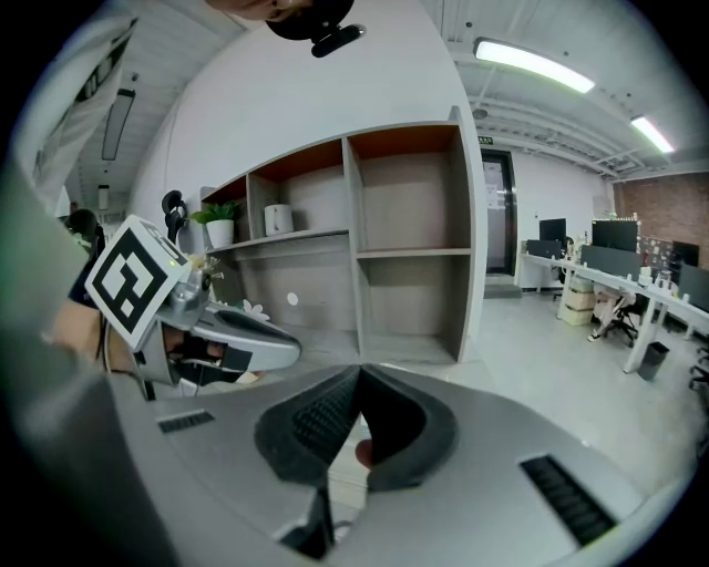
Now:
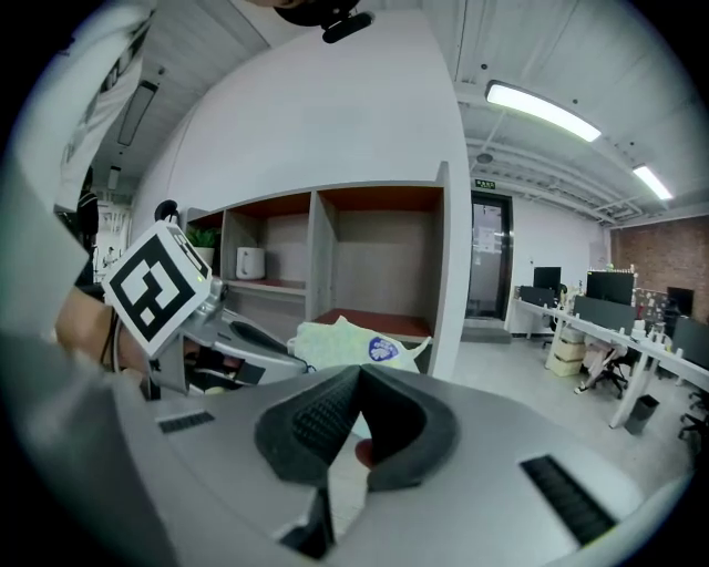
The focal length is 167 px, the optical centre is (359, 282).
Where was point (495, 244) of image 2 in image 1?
[499, 200]
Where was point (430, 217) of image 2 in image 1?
[447, 157]
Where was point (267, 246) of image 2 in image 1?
[291, 205]
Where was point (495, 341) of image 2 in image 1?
[507, 296]
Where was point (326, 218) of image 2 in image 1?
[355, 164]
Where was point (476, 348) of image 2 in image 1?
[491, 303]
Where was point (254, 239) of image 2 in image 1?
[276, 201]
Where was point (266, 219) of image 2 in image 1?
[286, 181]
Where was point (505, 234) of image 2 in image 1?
[508, 191]
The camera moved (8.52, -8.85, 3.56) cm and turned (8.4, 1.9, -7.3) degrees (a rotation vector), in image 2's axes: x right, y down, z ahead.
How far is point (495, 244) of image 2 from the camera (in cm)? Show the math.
Same point in image 1: (499, 200)
Lens distortion: too large to triangulate
Depth ≈ 255.0 cm
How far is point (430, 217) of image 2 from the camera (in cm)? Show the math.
Same point in image 1: (447, 157)
Lens distortion: too large to triangulate
Depth ≈ 37.4 cm
